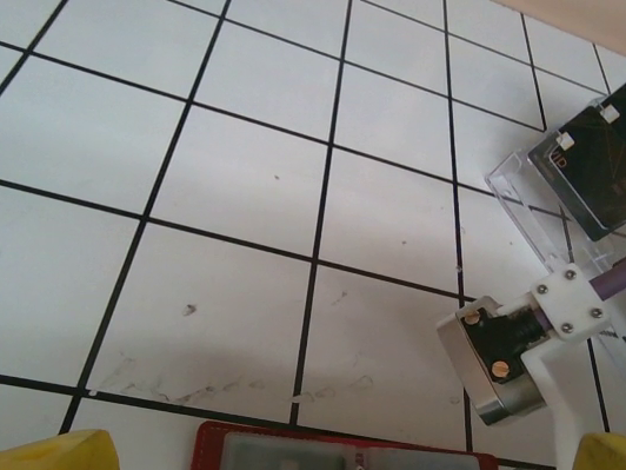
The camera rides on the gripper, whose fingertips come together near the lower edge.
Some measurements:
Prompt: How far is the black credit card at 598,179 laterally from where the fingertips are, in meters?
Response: The lateral offset of the black credit card at 598,179 from the gripper fingertips is 0.184 meters right.

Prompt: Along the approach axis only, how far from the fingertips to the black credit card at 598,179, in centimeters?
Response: Projected onto the approach axis, the distance from the fingertips to the black credit card at 598,179 comes to 26.4 centimeters.

